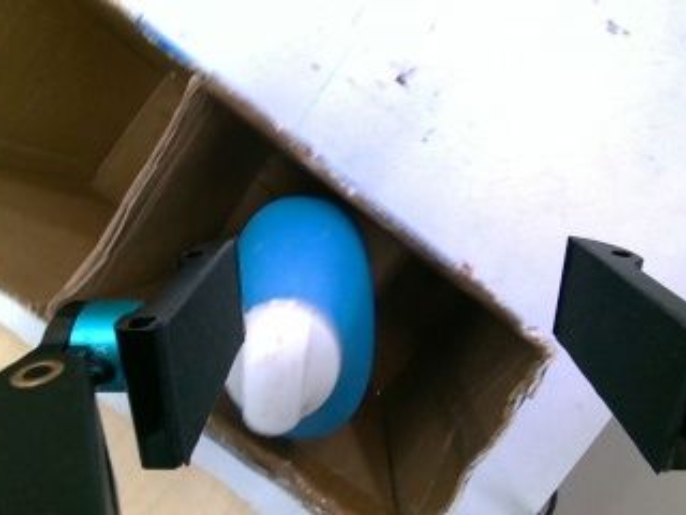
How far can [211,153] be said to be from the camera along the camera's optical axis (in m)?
0.204

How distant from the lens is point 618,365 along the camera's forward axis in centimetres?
8.4

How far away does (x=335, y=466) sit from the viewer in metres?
0.191

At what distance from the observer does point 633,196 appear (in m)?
0.310

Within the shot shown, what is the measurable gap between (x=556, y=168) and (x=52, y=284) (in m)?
0.296

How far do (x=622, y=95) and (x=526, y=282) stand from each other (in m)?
0.141

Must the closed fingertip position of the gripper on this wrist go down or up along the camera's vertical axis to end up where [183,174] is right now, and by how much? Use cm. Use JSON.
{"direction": "up", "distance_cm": 4.0}

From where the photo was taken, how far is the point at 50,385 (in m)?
0.062

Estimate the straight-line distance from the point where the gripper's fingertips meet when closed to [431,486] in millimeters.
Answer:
107

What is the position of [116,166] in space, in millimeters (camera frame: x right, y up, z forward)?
(-154, 62, 323)

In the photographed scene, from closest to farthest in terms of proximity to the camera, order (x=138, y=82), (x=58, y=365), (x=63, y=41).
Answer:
(x=58, y=365)
(x=63, y=41)
(x=138, y=82)

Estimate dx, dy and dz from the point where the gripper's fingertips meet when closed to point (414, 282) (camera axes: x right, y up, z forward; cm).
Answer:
(3.6, -0.9, 20.6)

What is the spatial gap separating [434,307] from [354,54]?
0.180 meters

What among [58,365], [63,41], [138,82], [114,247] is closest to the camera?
[58,365]

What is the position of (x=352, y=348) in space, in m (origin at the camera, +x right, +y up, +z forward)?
(0.003, -0.030, 0.151)

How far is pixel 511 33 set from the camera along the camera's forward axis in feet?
1.004

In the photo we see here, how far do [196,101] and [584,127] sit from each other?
262mm

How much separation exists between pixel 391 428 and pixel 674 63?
30.2cm

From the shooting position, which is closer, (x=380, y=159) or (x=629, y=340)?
(x=629, y=340)

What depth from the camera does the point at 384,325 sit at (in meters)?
0.323

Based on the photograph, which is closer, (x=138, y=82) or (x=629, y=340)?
(x=629, y=340)

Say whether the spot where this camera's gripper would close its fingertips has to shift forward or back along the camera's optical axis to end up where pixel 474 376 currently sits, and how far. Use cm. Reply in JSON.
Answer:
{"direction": "forward", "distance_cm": 9.2}

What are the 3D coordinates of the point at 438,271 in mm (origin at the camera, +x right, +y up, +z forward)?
(66, -10, 316)

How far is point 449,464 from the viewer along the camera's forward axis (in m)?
0.177

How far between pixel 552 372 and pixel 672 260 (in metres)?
0.113

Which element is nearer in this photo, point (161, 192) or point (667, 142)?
point (161, 192)

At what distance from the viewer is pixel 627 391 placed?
0.082 meters
